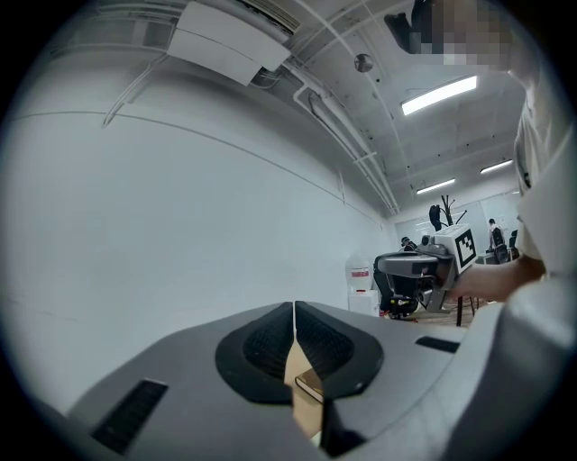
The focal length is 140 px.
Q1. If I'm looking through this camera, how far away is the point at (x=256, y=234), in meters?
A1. 0.870 m

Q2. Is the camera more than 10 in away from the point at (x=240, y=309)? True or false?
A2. True

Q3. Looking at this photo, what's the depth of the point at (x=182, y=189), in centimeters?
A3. 60.4 cm

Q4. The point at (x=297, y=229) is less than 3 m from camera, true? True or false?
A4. True

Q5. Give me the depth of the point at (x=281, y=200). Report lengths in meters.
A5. 1.097 m

